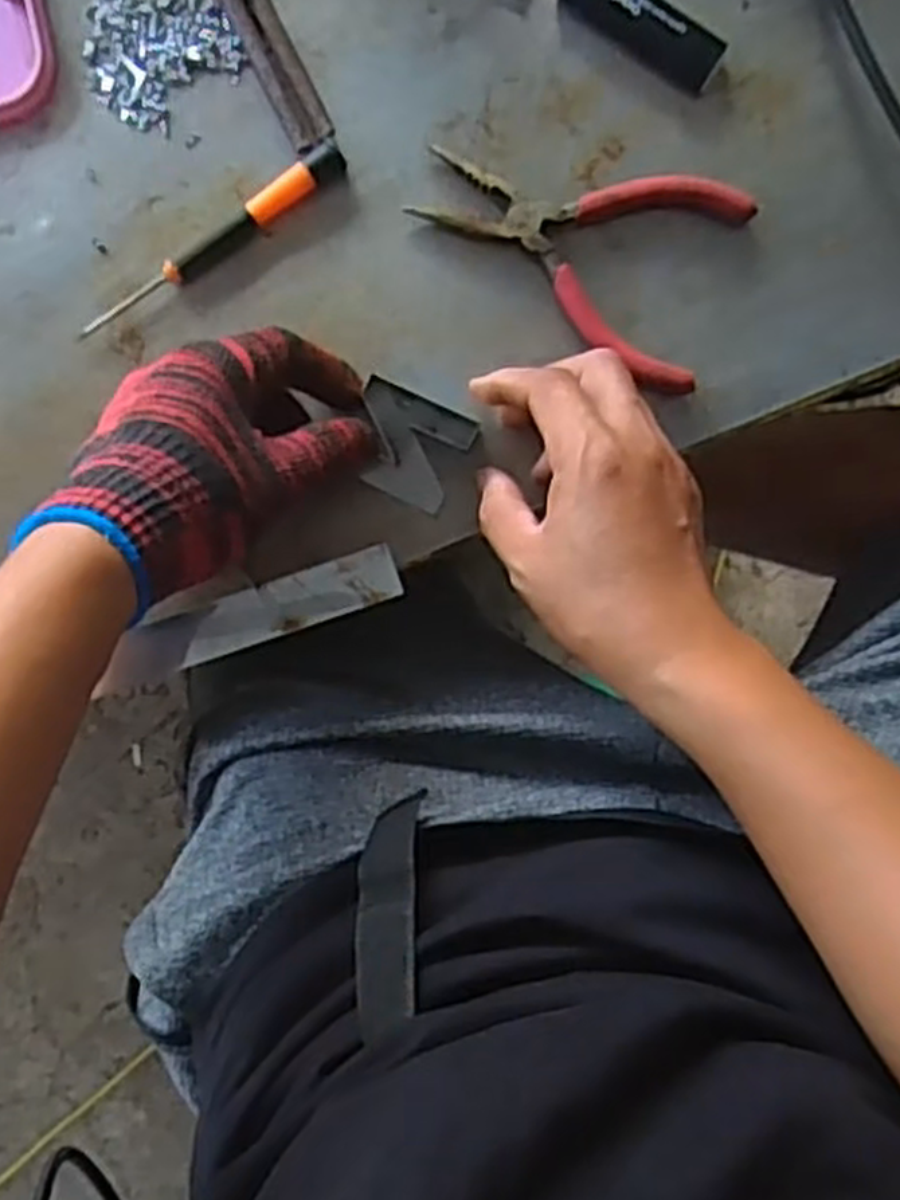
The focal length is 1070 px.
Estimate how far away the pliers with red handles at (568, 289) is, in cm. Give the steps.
Edges: (431, 146), (694, 388)
Real span parallel to the image plane ≈ 16.0 cm
Apparent span = √((694 - 431)² + (388 - 146)²) = 357 px
Depth = focal length × real span / apparent span = 1070 × 16.0 / 357 = 48.0 cm
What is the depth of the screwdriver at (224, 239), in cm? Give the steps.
Edges: (82, 337), (337, 143)
Real span parallel to the image plane ≈ 14.5 cm
Apparent span = √((337 - 82)² + (337 - 143)²) = 320 px
Depth = focal length × real span / apparent span = 1070 × 14.5 / 320 = 48.5 cm
